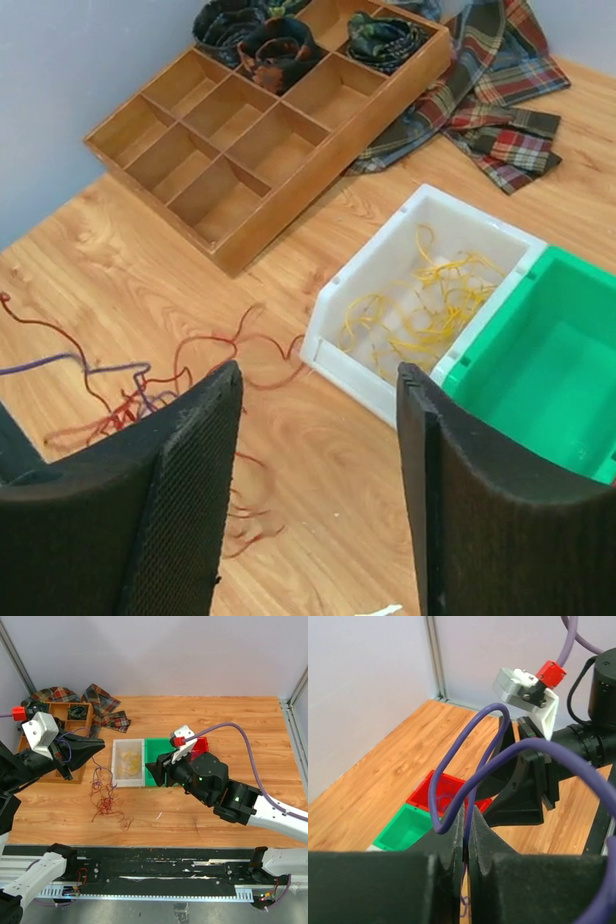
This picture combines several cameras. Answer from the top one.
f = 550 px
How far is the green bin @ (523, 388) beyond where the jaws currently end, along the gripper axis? 16.0 cm.
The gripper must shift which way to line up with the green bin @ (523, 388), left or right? Right.
